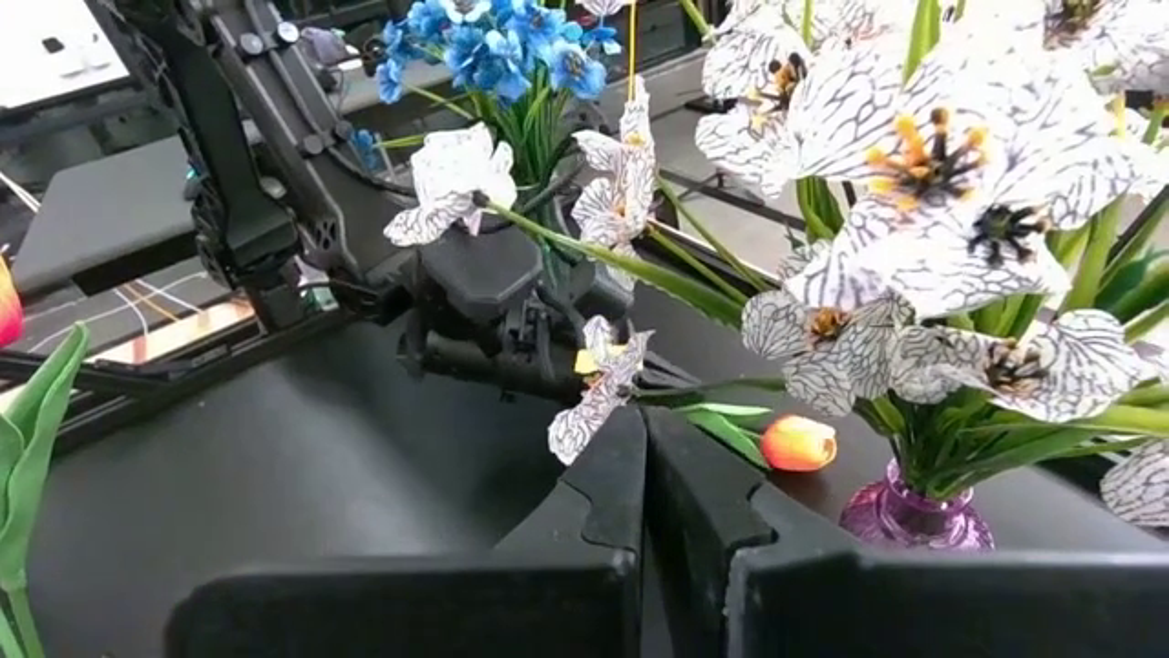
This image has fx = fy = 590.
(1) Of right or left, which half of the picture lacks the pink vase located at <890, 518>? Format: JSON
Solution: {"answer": "left"}
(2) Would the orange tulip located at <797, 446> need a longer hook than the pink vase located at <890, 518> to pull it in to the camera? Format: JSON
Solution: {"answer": "yes"}
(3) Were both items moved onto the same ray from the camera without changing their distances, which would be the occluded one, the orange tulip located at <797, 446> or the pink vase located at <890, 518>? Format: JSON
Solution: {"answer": "the orange tulip"}
